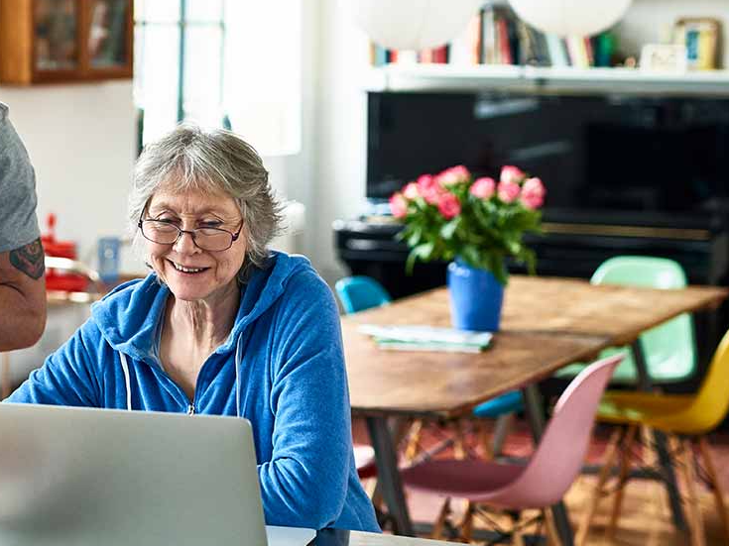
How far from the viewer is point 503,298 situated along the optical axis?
5.47m

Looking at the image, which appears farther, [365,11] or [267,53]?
[267,53]

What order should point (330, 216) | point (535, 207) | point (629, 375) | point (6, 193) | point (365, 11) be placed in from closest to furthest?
1. point (6, 193)
2. point (365, 11)
3. point (535, 207)
4. point (629, 375)
5. point (330, 216)

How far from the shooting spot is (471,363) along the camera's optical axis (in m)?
4.85

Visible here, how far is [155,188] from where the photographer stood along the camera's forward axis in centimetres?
257

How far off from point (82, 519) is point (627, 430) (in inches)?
158

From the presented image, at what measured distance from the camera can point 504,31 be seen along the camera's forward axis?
8011 millimetres

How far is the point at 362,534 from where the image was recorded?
2367 mm

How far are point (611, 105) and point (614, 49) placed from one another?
13.6 inches

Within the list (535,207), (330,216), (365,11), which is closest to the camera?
(365,11)

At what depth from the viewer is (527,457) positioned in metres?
6.63

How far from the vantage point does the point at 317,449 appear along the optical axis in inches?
94.9

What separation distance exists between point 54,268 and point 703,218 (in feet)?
9.26

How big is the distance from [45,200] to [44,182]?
0.06 meters

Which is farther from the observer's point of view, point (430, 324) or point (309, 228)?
point (309, 228)

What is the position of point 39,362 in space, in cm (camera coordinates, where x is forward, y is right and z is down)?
(681, -119, 33)

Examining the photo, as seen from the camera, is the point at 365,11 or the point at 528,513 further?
the point at 528,513

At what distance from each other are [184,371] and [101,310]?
15cm

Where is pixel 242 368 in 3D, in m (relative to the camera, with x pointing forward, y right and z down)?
(2.54, -0.16, 0.13)

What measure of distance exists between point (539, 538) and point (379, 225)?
2650 mm

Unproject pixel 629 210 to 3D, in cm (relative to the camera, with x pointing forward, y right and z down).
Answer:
(783, 108, -26)

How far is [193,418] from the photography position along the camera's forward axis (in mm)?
2040

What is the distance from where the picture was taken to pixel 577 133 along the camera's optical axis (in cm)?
788
